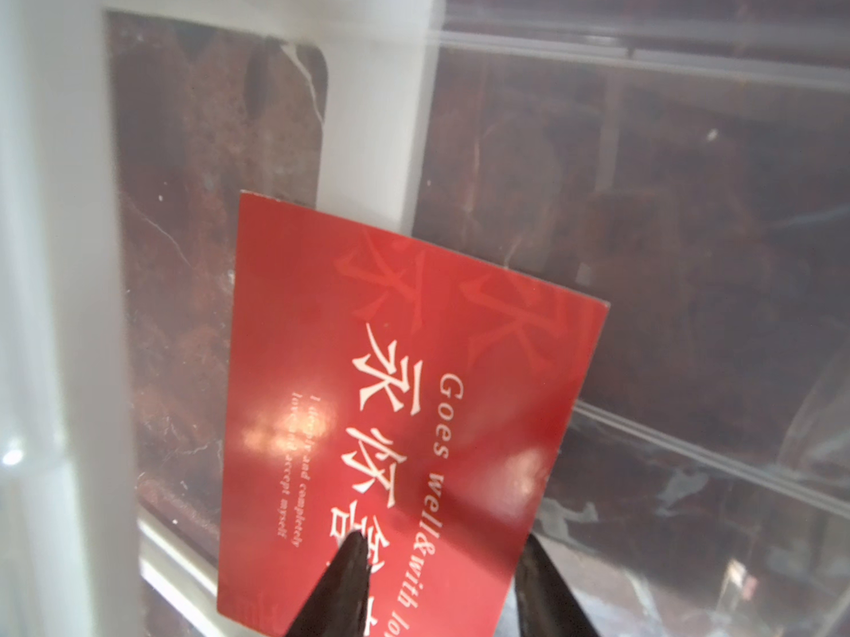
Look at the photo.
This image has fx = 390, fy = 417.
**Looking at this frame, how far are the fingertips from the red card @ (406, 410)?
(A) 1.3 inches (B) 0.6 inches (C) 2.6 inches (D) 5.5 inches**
A

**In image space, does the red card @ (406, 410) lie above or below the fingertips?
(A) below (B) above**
B

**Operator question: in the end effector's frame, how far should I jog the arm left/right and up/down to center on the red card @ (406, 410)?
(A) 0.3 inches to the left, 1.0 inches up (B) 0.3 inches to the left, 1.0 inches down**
A

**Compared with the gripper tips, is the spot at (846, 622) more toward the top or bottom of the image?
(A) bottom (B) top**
A

